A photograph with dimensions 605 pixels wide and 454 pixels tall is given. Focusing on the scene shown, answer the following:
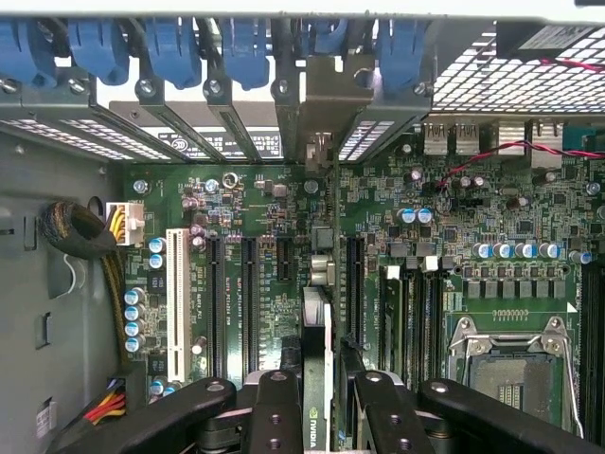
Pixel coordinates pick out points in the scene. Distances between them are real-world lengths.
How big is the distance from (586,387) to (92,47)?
0.977ft

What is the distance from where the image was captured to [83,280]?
178 mm

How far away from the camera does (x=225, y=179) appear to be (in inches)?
8.69

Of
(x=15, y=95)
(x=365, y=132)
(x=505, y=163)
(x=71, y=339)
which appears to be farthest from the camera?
(x=505, y=163)

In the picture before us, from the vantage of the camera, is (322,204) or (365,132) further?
(322,204)

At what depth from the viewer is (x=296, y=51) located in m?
0.108

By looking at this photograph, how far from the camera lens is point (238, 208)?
0.221 metres

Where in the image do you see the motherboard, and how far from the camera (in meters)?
(275, 227), 0.221 meters

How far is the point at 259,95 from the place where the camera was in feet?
0.366

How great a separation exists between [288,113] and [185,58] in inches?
1.47

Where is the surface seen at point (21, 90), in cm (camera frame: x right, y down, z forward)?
(-8.3, -4.0, 10.9)

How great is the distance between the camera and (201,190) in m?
0.220

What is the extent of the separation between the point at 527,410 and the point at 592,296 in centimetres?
7.9

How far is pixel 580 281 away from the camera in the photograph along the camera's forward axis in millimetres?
225

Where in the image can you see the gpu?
(317,364)

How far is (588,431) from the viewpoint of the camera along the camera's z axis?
22.3 centimetres

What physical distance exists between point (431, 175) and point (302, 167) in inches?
3.01

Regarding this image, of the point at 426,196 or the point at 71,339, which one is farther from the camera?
the point at 426,196

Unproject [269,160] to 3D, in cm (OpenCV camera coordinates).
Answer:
(-1.9, -3.9, 21.9)
